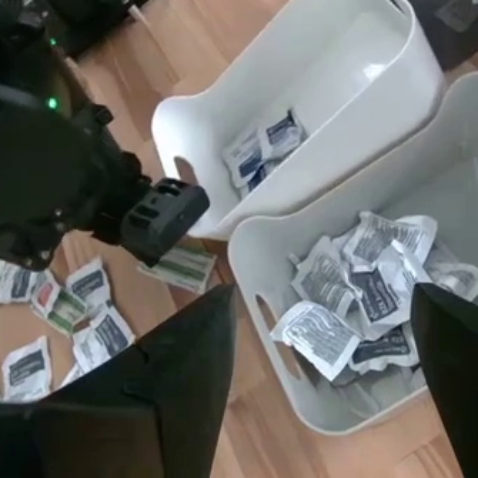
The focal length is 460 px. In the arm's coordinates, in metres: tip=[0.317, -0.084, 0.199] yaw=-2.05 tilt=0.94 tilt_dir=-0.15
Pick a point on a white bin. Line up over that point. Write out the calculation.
White bin: pixel (340, 63)
Going straight down, the gripper lands at: (447, 406)
Gap right in the picture ≈ -0.041 m
Gap up in the picture ≈ 0.275 m
Picture right, in the arm's axes = (cos(yaw), sin(yaw)) = (cos(-2.05), sin(-2.05)) = (-0.461, -0.887)
Picture up, in the arm's axes = (-sin(yaw), cos(yaw)) = (0.887, -0.461)
Move = gap right × picture right + gap up × picture up = -0.041 × (-0.461, -0.887) + 0.275 × (0.887, -0.461) = (0.263, -0.090) m
Target = tip + move = (0.317, -0.084) + (0.263, -0.090) = (0.580, -0.174) m
Distance to move = √(0.263² + (-0.090)²) = 0.278 m
Lined up before moving (within 0.02 m)? 0.278 ≥ 0.02, so no
